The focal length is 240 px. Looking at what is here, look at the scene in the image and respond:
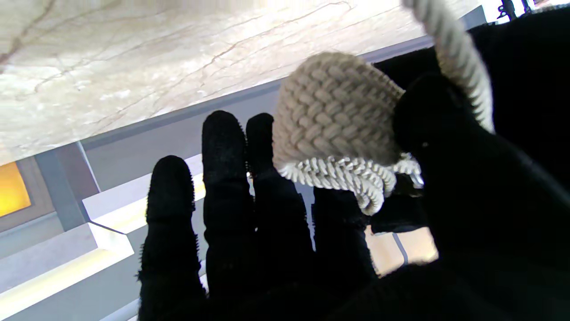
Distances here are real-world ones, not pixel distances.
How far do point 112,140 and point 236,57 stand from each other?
233 mm

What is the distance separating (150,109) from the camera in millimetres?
363

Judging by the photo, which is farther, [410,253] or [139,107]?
[410,253]

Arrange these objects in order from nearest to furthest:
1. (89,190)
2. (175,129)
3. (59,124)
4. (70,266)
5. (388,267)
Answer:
1. (59,124)
2. (70,266)
3. (89,190)
4. (175,129)
5. (388,267)

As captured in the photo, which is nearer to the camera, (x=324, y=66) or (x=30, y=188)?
(x=324, y=66)

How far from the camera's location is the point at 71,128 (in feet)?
1.002

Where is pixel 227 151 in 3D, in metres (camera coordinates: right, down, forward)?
(-0.023, -0.004, 0.099)

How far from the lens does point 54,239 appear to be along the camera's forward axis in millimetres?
315

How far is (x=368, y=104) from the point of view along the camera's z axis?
7.8 centimetres

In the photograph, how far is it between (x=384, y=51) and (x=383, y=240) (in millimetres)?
477

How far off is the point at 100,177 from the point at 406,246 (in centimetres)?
55.7

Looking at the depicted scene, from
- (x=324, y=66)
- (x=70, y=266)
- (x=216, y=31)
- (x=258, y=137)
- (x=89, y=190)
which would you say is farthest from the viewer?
(x=89, y=190)

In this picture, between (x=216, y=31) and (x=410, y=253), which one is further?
(x=410, y=253)

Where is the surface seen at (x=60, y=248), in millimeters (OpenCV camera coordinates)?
(-294, 115, 315)

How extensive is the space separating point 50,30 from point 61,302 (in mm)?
328

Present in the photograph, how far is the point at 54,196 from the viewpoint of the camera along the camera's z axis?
1.079ft

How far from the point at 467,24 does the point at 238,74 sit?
2.797ft

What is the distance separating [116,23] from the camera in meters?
0.177

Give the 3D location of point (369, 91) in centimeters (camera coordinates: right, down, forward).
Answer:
(2.7, -2.2, 7.8)

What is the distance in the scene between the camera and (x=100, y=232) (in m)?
0.335

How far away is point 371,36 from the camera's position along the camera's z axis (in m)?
0.493

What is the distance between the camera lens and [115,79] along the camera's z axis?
0.246m

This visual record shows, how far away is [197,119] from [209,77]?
0.339 ft
